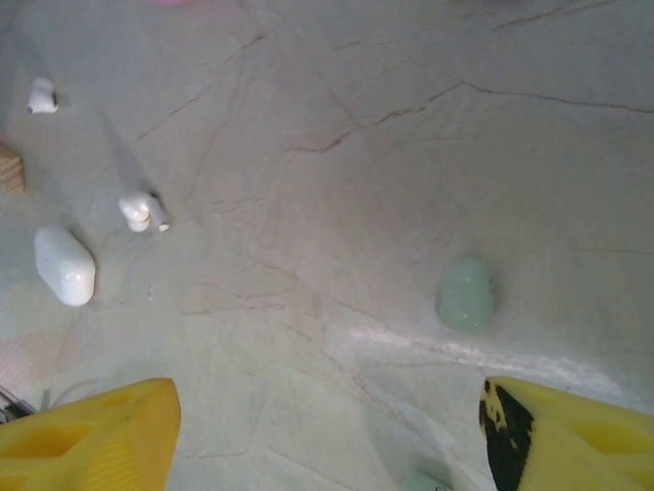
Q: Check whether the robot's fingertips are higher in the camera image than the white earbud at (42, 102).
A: no
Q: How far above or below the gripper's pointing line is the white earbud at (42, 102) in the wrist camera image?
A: up 0.042m
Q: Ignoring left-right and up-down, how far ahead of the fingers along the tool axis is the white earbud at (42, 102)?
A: approximately 0.205m
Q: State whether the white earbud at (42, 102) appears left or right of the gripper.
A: left
